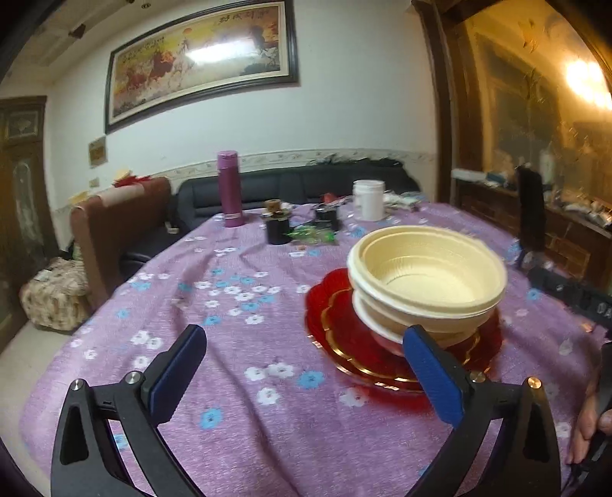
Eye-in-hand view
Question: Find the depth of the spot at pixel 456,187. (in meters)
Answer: 1.369 meters

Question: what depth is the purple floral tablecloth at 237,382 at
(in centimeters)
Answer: 18.5 centimeters

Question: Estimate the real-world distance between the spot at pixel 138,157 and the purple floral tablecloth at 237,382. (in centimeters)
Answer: 227.7 centimeters

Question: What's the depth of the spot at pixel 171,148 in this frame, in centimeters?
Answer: 161.7 centimeters

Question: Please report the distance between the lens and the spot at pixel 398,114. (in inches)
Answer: 62.4 inches

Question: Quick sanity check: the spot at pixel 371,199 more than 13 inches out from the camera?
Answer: yes

